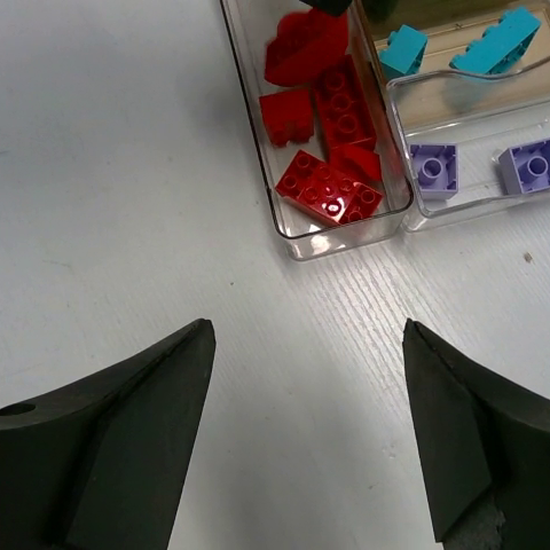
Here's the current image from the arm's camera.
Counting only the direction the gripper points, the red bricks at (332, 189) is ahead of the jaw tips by 14.5 centimeters.
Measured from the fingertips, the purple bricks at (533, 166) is 22.3 centimeters away.
